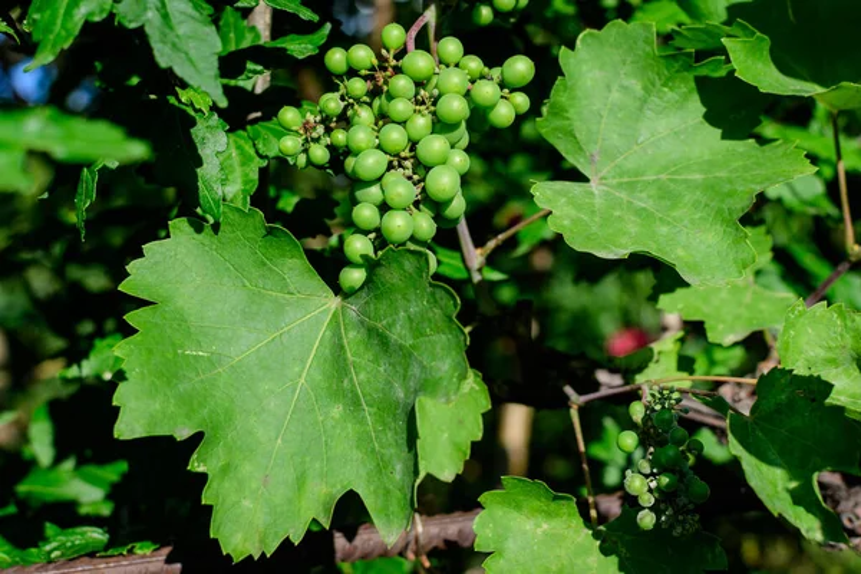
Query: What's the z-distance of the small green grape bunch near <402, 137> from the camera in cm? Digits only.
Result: 41.4
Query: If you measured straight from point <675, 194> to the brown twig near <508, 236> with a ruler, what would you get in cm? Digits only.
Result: 6.8
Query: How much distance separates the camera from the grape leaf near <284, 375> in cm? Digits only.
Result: 42.5
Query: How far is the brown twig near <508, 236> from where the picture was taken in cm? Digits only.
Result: 47.7
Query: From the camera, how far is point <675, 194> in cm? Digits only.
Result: 45.4
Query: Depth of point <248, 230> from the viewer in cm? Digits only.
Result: 42.4
